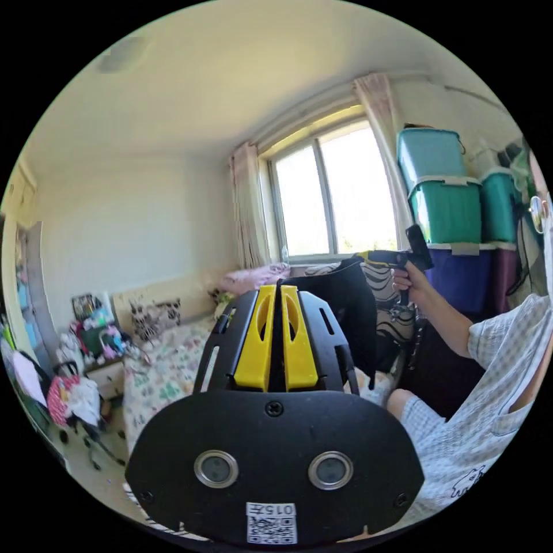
pixel <225, 155>-pixel <367, 174> closer to camera: pixel <367, 174>
line length pixel <347, 253> to pixel <367, 174>: 0.83m
depth reading for pixel <279, 196>: 2.03m
point-to-point distance pixel <225, 155>–pixel <279, 196>: 1.17m
pixel <294, 236> compared to pixel <253, 327>, nearer: pixel <253, 327>
pixel <180, 194> vs pixel <347, 253> nearer: pixel <347, 253>
pixel <180, 194> distance from pixel <294, 236>: 1.69m
